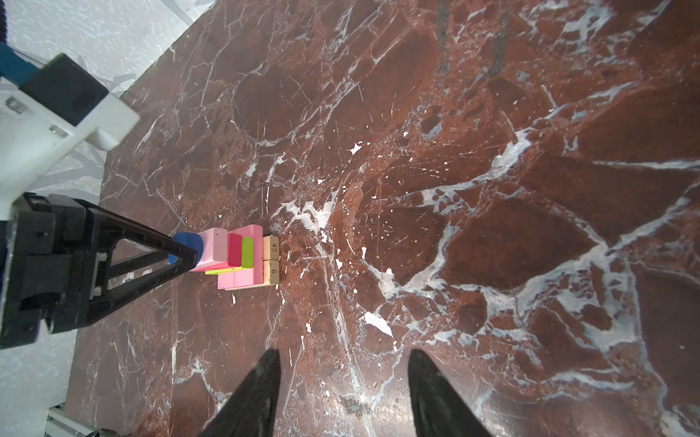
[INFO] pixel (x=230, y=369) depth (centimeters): 29
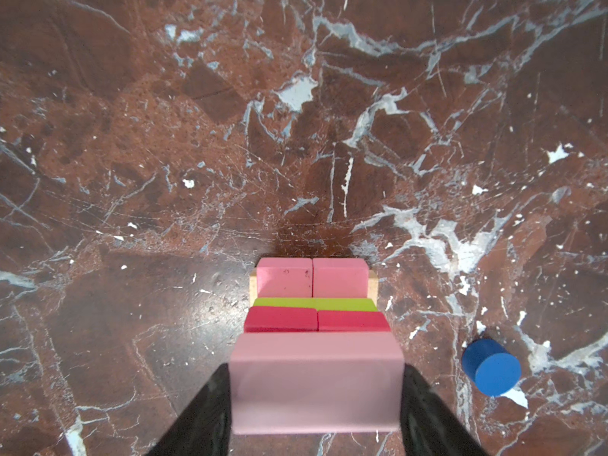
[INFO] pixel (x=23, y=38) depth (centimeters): 14
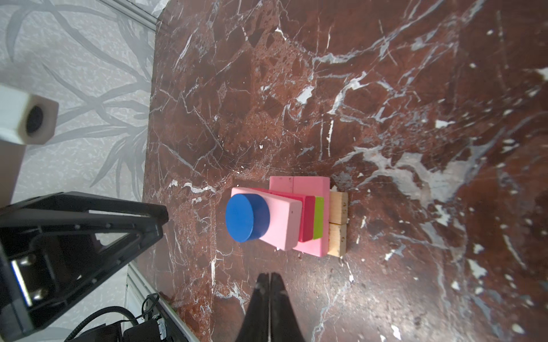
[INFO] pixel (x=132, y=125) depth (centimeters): 62
